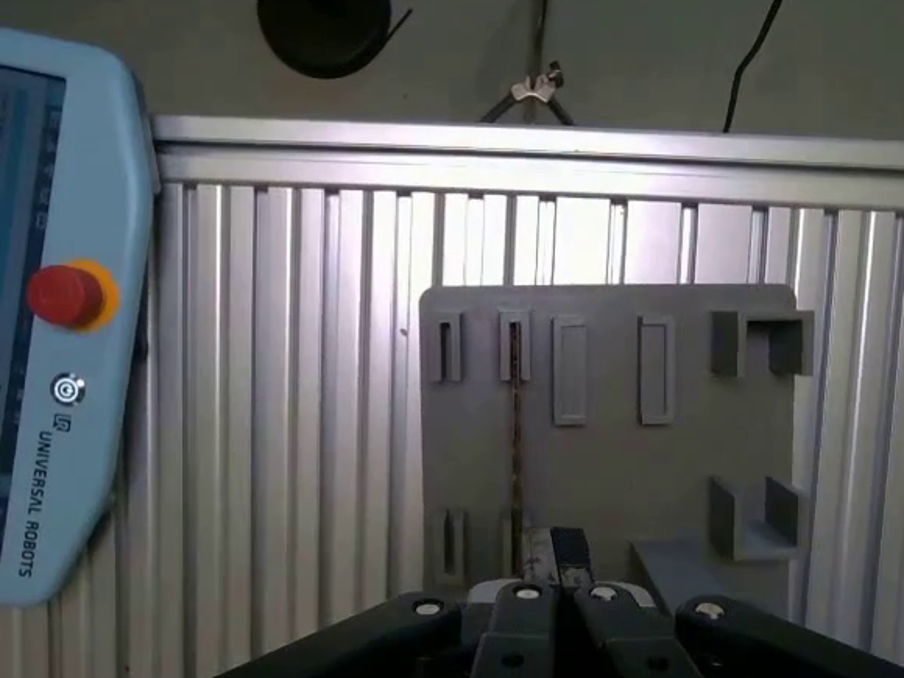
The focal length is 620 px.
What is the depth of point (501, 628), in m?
0.102
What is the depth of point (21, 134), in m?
0.306
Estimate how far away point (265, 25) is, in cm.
107.9
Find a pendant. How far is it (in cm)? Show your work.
Position in the image: (63, 337)
Edge pixels: (78, 44), (78, 555)
Span in pixels = 555 − 44 = 511 px
Physical span ≈ 26.3 cm
Distance from the camera = focal length × physical span / span in pixels = 620 × 26.3 / 511 = 31.9 cm
